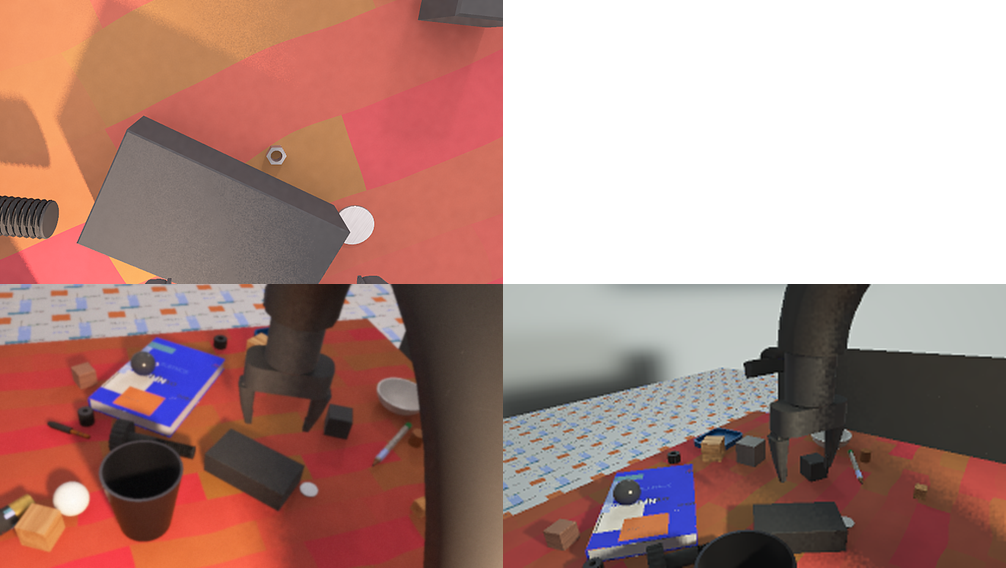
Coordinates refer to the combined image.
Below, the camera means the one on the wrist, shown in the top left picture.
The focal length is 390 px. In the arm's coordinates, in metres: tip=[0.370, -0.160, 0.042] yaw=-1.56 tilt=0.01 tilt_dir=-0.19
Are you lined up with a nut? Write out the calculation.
Nut: at (278, 160)
Going straight down, the gripper lands at: (256, 217)
Offset right in the image ≈ 0.013 m
Offset up in the image ≈ 0.020 m
Image right, in the arm's axes = (cos(yaw), sin(yaw)) = (cos(-1.56), sin(-1.56)) = (0.011, -1.000)
Image up, in the arm's axes = (-sin(yaw), cos(yaw)) = (1.000, 0.011)
Move = offset right · image right + offset up · image up = 0.013 · (0.011, -1.000) + 0.020 · (1.000, 0.011) = (0.020, -0.013) m
Goal = tip + move = (0.370, -0.160) + (0.020, -0.013) = (0.390, -0.173) m
Length of the move = √(0.020² + (-0.013)²) = 0.024 m
Lined up (within 0.02 m)? 0.024 ≥ 0.02, so no
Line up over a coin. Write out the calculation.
Coin: at (357, 223)
Going straight down, the gripper lands at: (256, 217)
Offset right in the image ≈ 0.061 m
Offset up in the image ≈ -0.020 m
Image right, in the arm's axes = (cos(yaw), sin(yaw)) = (cos(-1.56), sin(-1.56)) = (0.011, -1.000)
Image up, in the arm's axes = (-sin(yaw), cos(yaw)) = (1.000, 0.011)
Move = offset right · image right + offset up · image up = 0.061 · (0.011, -1.000) + (-0.020) · (1.000, 0.011) = (-0.019, -0.061) m
Goal = tip + move = (0.370, -0.160) + (-0.019, -0.061) = (0.351, -0.221) m
Length of the move = √((-0.019)² + (-0.061)²) = 0.064 m
Already lined up (within 0.02 m)? 0.064 ≥ 0.02, so no
